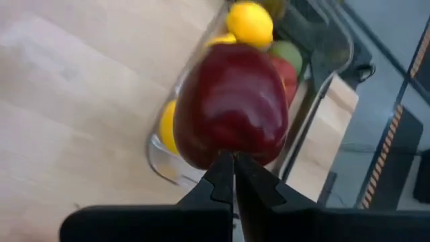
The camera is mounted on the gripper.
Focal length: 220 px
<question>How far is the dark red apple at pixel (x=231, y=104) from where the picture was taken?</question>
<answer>0.110 m</answer>
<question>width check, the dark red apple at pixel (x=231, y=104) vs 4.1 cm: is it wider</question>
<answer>yep</answer>
